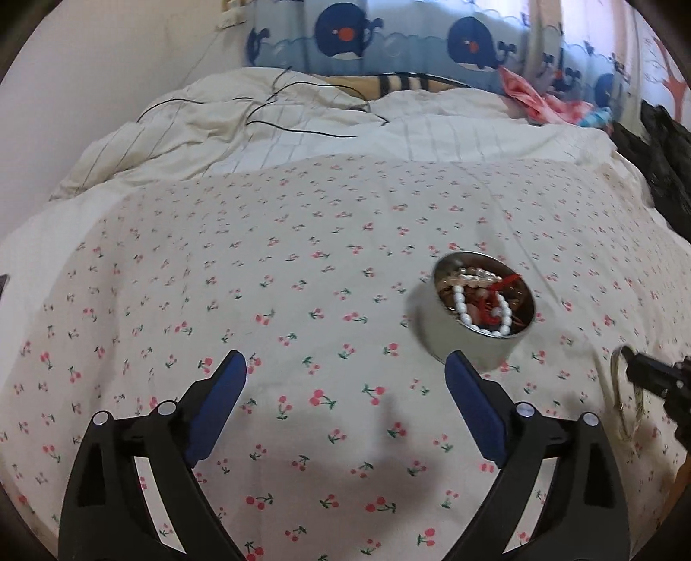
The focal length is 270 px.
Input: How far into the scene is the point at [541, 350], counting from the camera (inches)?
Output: Around 7.4 inches.
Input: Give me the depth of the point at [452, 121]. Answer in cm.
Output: The camera is 48.7 centimeters from the point at [452, 121].
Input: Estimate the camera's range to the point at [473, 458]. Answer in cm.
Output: 13.3 centimeters.
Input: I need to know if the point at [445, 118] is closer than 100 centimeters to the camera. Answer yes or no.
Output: Yes
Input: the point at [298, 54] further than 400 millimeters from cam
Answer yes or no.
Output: Yes
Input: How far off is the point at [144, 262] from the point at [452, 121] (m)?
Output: About 0.647 meters apart.
